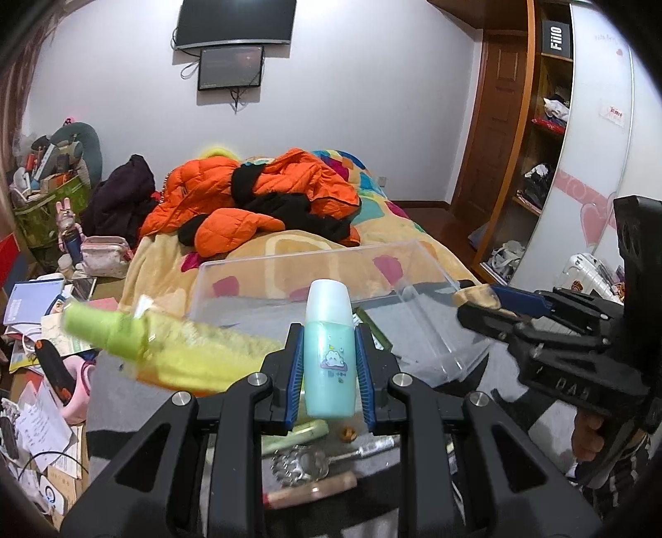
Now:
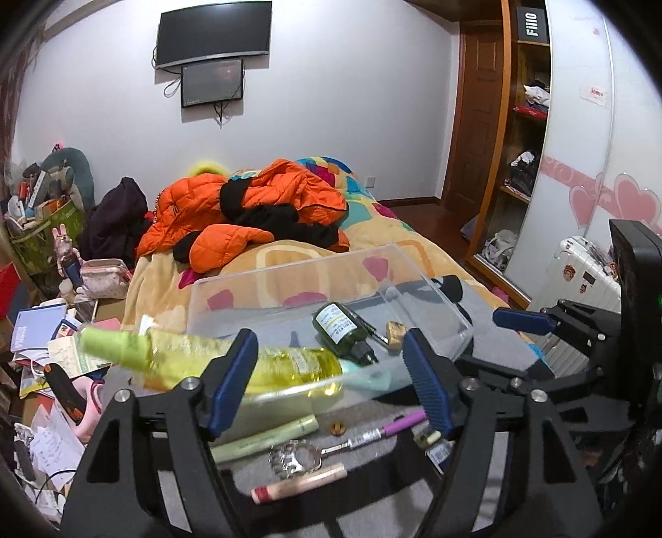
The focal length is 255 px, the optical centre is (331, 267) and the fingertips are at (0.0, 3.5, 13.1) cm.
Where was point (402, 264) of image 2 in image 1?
[421, 263]
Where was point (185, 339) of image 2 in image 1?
[189, 326]
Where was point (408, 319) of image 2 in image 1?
[426, 321]
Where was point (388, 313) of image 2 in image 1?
[404, 313]
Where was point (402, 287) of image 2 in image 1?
[419, 288]
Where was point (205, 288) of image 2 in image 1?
[210, 272]
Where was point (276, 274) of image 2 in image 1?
[285, 263]
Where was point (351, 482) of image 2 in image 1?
[360, 492]
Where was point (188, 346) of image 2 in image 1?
[192, 335]
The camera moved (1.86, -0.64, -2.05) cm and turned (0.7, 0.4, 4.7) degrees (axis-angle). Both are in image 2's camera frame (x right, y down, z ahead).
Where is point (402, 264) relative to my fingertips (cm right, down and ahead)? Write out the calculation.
In image 1: (421, 263)
Lens distortion: too large to triangulate
Depth: about 31.1 cm
Right of the camera: about 9.0 cm
Down from the camera: about -0.4 cm
From the fingertips = (right, down, depth) - fingertips = (9.0, -0.4, 31.1) - (0.0, 3.5, 13.1) = (9.0, -3.9, 18.0) cm
Is that point where the fingertips would close? no
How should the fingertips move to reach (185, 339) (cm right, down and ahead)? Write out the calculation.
In image 1: (189, 326)
Lens distortion: too large to triangulate
Depth: about 14.2 cm
Right of the camera: about -9.6 cm
Down from the camera: about 4.7 cm
From the fingertips = (right, down, depth) - fingertips = (-9.6, 4.7, 14.2) - (0.0, 3.5, 13.1) = (-9.6, 1.2, 1.1) cm
Is that point where the fingertips would close? no
